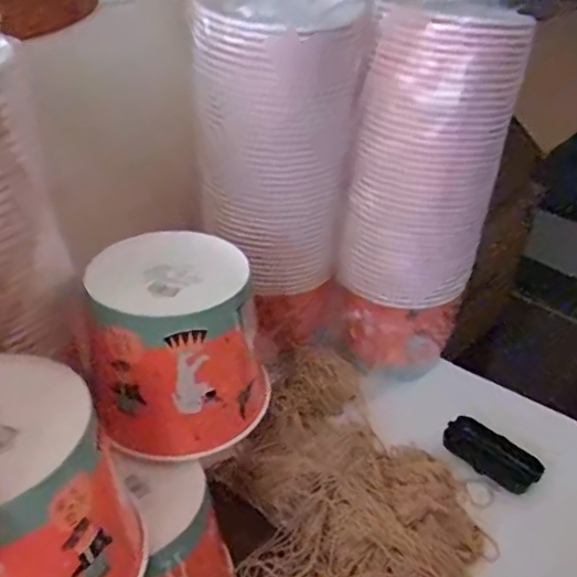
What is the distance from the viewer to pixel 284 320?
772 mm

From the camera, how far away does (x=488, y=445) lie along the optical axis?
2.287 feet

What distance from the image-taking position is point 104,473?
0.397 m

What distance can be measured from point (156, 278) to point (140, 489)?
173 mm

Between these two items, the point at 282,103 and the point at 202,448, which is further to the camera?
the point at 282,103

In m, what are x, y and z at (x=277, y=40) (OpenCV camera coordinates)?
(-0.010, -0.238, 0.601)

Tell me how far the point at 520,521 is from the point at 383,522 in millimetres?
193

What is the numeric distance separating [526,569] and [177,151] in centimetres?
59.5

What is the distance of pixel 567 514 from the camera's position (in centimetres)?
65.0

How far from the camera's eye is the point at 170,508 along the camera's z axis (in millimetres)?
485

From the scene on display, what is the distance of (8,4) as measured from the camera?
1.680 ft

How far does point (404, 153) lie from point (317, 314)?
0.745 feet

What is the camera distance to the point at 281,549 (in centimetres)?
58.0

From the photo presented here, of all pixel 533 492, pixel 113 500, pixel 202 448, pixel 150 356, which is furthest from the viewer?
pixel 533 492

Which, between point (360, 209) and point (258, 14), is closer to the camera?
point (258, 14)

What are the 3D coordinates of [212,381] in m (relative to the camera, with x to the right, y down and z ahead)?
(-0.061, 0.074, 0.495)

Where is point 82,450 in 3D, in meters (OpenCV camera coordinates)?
(-0.119, 0.094, 0.361)

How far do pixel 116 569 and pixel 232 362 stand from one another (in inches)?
6.85

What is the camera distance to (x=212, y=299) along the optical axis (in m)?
0.483

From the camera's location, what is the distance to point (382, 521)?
567 millimetres

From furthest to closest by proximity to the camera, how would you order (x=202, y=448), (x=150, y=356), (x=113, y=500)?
(x=202, y=448) → (x=150, y=356) → (x=113, y=500)

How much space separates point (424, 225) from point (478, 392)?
255 mm
